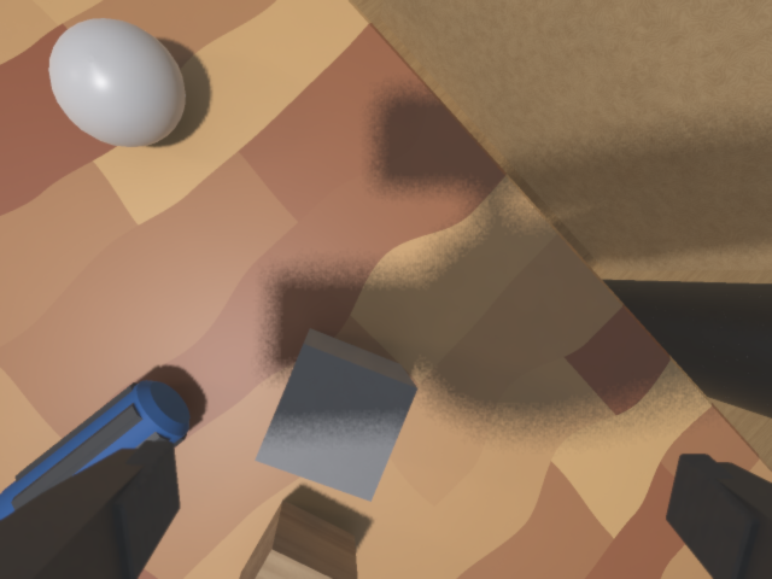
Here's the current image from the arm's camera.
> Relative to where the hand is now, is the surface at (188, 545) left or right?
left
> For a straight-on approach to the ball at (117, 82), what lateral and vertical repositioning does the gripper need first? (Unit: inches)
left 4 / up 3
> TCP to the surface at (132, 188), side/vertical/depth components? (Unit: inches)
left 4 / up 2 / forward 4
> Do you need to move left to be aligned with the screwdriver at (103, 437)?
yes
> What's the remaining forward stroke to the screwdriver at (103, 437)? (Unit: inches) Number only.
2
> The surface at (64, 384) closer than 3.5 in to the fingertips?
no
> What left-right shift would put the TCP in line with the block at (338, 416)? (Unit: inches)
left 1
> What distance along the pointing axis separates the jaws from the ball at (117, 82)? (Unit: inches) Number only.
3
